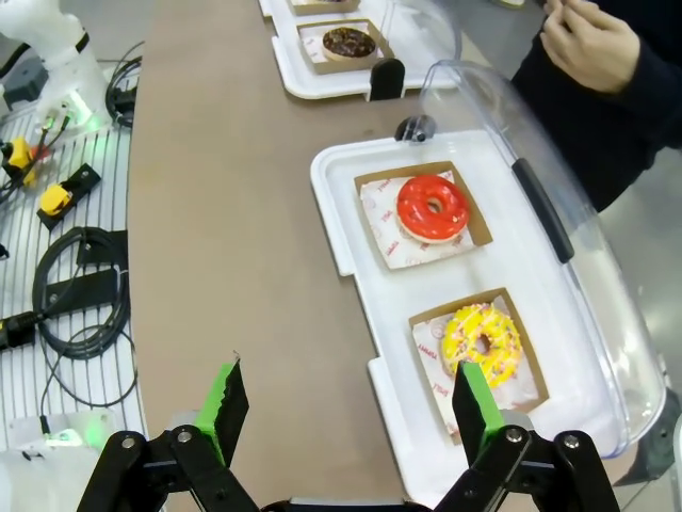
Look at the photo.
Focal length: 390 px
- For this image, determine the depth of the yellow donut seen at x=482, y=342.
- It's about 15.8 inches away.
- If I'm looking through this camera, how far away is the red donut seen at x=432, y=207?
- Estimated at 18.7 inches.
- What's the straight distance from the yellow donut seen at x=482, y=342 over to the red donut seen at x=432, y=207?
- They're about 7.0 inches apart.
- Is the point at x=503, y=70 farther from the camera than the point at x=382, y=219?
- yes
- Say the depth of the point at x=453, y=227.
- It's 17.6 inches away.
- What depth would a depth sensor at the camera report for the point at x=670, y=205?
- It's roughly 70.9 inches from the lens.
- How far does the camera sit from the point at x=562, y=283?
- 18.2 inches.
